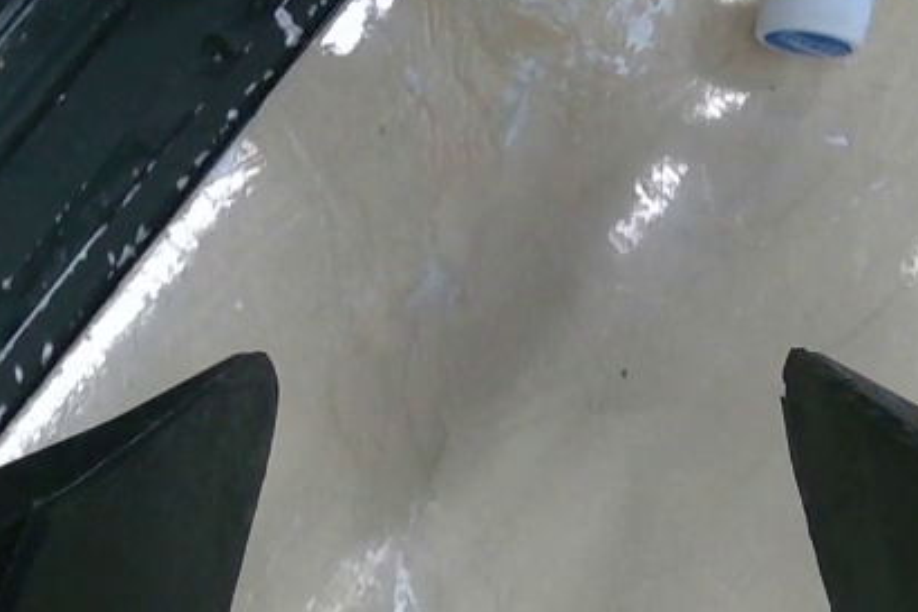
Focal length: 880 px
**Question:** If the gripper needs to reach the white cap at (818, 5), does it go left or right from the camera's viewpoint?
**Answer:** right

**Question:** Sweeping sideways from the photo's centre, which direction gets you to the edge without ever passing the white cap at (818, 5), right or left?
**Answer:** left

